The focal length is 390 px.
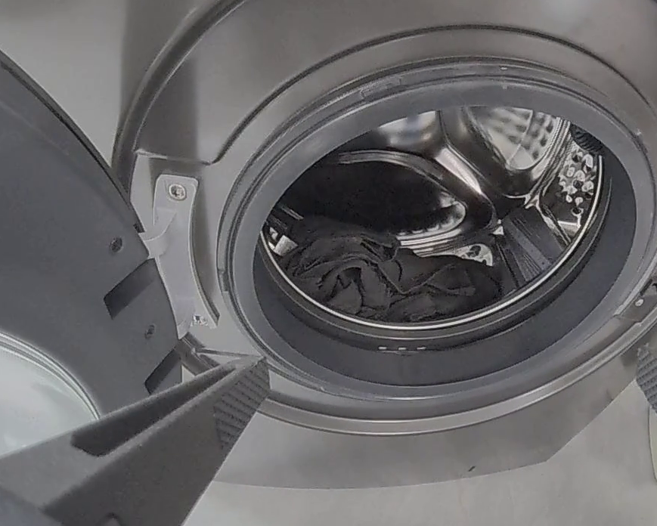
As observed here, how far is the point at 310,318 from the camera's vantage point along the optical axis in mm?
383

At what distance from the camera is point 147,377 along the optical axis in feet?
0.788

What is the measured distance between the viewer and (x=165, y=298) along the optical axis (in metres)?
0.234

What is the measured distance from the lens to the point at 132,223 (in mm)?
191

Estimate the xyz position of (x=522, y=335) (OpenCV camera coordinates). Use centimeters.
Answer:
(19.1, 8.1, 37.3)

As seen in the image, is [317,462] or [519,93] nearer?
[519,93]

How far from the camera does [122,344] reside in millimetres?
209

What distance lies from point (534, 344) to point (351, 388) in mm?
177

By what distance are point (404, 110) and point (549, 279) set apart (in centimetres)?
29.0

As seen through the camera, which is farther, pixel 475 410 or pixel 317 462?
pixel 317 462

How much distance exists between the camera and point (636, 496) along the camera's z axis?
1.765 ft

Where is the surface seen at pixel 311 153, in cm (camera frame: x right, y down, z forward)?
(-1.0, -5.4, 19.8)

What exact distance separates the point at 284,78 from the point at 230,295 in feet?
0.510

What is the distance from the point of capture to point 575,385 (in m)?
0.384

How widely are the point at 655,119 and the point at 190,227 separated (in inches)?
11.47

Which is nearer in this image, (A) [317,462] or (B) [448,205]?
(A) [317,462]

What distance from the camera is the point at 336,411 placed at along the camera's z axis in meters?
0.409
